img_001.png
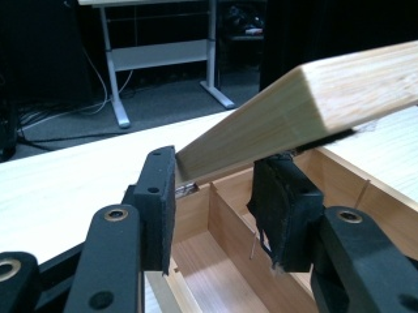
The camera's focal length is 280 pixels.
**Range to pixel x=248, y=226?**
23.8 centimeters

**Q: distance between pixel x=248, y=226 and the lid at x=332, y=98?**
19.9 centimeters

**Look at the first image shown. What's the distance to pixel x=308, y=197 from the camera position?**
7.6 centimeters

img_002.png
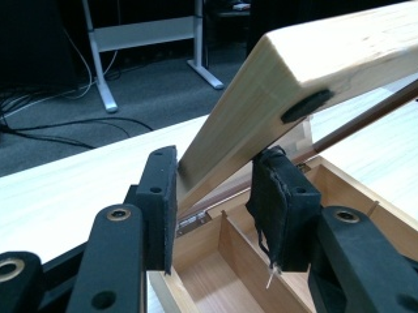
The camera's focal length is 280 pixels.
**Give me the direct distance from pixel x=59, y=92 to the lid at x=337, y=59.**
223.8 centimeters

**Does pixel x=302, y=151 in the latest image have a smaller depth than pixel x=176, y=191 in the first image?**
nope

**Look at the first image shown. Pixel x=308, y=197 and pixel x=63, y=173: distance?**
40.5 centimeters

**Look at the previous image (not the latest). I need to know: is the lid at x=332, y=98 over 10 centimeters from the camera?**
nope

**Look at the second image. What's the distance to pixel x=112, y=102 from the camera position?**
177.2 centimeters

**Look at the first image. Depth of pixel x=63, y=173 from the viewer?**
40.2 centimeters

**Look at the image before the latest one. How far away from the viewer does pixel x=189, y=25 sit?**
209.4 centimeters

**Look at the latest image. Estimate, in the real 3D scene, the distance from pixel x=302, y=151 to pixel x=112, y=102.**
163.5 centimeters

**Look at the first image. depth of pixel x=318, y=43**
125.5 centimeters

